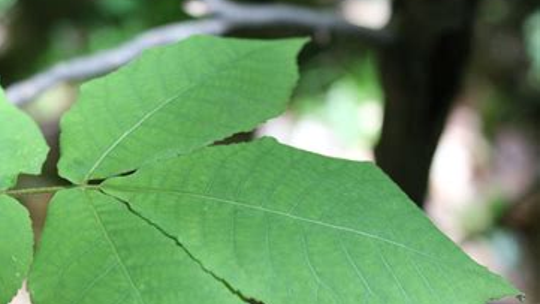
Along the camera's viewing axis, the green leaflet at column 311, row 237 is 37.8 cm out.
